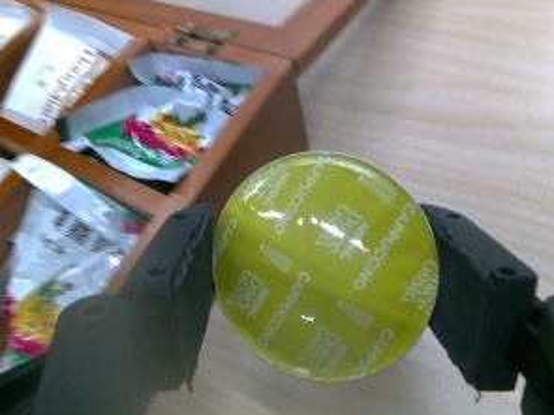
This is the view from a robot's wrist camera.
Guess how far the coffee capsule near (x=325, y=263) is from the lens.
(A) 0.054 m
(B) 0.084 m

(B) 0.084 m

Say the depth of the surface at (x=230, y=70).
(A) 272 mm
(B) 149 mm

(B) 149 mm

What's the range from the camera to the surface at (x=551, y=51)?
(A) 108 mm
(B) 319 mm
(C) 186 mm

(C) 186 mm

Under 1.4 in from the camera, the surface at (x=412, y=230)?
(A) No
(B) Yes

(A) No

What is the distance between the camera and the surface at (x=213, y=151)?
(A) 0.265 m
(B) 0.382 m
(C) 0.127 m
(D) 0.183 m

(C) 0.127 m

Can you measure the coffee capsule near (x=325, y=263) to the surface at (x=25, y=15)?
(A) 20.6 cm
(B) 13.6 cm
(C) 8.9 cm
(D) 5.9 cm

(A) 20.6 cm

